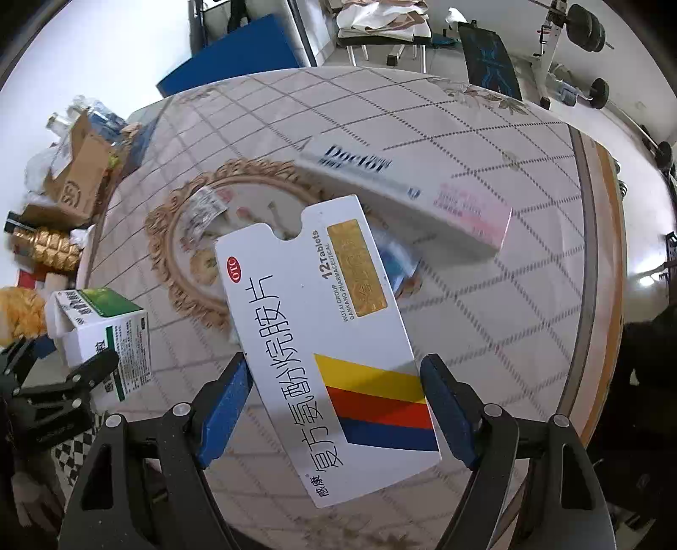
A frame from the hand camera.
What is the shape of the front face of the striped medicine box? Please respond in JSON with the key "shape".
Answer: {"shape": "rectangle"}
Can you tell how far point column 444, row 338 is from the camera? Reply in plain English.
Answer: I'd say 7.9 inches.
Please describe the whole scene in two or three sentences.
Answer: A gripper is positioned around a white medicine carton with yellow, red and blue stripes, above a table covered with a lattice-patterned cloth. Another carton marked "Doctor" lies farther back on the table, and a green and white box stands at the left. Barbells and other exercise equipment are visible on the floor in the background.
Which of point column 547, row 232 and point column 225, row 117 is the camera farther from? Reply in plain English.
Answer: Point column 225, row 117 lies farther out.
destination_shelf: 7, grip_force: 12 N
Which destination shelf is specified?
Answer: The specified destination shelf is 7.
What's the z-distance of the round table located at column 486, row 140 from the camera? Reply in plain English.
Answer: The round table located at column 486, row 140 sits about 8.5 inches away.
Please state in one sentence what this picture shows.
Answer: A black gripper with blue pads is positioned around a white medicine box above a table with a patterned covering.
